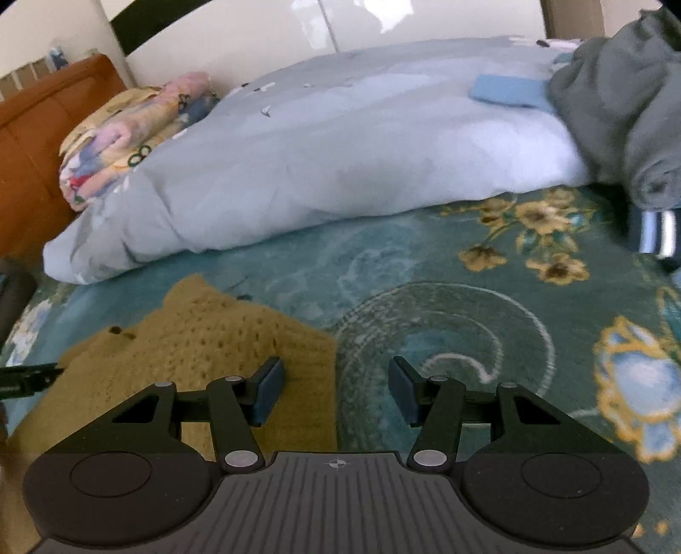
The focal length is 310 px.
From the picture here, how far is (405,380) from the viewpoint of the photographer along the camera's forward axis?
0.357ft

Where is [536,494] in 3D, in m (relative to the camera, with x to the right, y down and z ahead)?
(0.036, 0.036, 0.040)

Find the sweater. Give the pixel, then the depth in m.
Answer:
(213, 341), 0.159 m

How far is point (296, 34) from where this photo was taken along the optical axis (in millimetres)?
1092

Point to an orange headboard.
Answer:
(38, 140)

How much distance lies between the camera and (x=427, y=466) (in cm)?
5.4

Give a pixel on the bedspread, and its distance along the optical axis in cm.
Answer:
[468,314], 17.4 cm

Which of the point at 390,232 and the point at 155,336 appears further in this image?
the point at 390,232

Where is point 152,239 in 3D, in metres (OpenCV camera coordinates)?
(-0.210, -0.059, 0.317)

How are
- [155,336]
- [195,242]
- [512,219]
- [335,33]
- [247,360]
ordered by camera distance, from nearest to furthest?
[247,360]
[155,336]
[512,219]
[195,242]
[335,33]

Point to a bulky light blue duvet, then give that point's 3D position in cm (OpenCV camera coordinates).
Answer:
(341,140), at (0.4, -13.3, 26.1)

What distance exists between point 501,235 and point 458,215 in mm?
41

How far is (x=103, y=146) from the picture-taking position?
666mm

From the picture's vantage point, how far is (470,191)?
228 mm

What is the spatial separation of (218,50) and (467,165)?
61.34 inches

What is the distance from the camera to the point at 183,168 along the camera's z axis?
0.327 metres

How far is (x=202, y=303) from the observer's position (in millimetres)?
194

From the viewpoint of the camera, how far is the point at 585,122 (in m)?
0.161

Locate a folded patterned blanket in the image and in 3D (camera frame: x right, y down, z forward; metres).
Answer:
(127,128), at (-0.570, -0.443, 0.649)

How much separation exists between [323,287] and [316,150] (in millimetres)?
129

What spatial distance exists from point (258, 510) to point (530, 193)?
0.278m

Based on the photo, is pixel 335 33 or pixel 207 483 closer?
pixel 207 483
